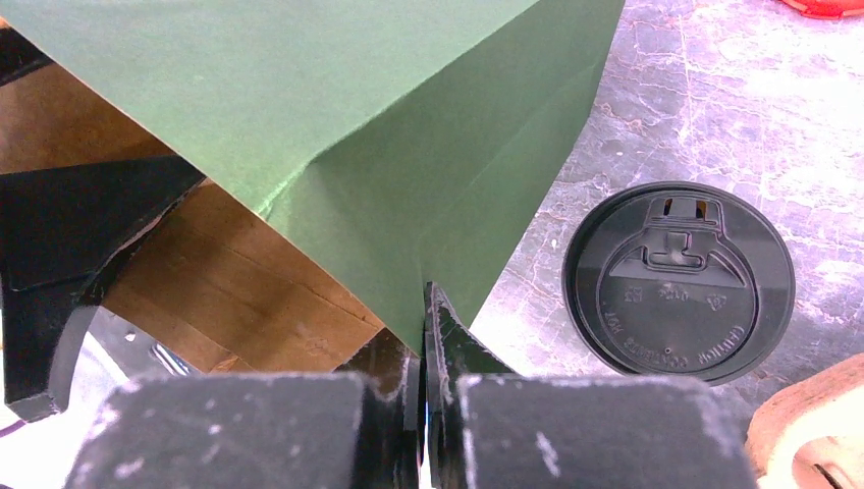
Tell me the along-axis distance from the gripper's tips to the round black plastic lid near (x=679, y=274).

~24 mm

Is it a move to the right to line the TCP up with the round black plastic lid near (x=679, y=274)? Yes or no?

Yes

